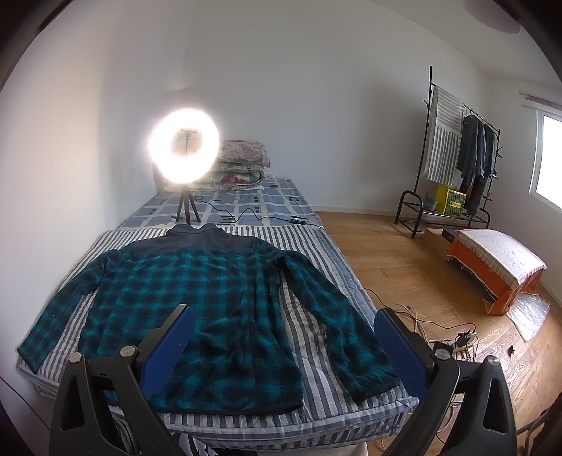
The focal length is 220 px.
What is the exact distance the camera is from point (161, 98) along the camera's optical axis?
3.944ft

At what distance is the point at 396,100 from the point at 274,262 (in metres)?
2.413

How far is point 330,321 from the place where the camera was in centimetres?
41.9

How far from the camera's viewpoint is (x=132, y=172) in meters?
1.023

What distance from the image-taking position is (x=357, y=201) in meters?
2.336

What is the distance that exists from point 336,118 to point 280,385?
87.06 inches

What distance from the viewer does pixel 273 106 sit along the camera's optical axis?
1.730m

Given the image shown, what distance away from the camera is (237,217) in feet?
3.101

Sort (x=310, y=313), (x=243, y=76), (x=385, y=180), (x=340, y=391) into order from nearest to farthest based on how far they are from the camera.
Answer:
1. (x=340, y=391)
2. (x=310, y=313)
3. (x=243, y=76)
4. (x=385, y=180)

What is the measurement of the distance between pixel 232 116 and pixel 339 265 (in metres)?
1.760

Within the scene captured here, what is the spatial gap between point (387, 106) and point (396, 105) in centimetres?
12.9

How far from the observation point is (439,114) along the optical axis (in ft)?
5.144

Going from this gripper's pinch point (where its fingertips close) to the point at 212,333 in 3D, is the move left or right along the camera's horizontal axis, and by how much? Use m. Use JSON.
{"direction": "left", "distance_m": 0.143}

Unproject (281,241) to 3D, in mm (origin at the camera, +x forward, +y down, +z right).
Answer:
(750, -7, -7)

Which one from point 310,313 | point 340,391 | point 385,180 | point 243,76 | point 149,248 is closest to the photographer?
point 340,391

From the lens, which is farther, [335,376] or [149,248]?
[149,248]

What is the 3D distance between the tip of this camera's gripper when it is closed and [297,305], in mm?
369

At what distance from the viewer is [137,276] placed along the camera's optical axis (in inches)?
20.62

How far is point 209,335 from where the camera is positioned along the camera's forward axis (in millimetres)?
384

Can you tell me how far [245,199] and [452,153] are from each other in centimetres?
240.5

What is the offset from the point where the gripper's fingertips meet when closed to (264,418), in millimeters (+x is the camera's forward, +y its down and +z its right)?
(124, 235, -31)

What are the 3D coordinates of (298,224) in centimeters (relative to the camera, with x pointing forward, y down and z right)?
(89.1, -7.7, 6.0)

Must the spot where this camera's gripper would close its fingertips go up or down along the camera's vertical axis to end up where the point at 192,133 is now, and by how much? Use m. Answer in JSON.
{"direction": "up", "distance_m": 0.527}

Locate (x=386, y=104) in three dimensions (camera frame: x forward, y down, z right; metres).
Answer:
(1.817, -1.530, 1.129)

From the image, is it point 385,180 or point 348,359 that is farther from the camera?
point 385,180

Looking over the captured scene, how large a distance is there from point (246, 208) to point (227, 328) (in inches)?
29.26

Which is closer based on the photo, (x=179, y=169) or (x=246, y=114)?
(x=179, y=169)
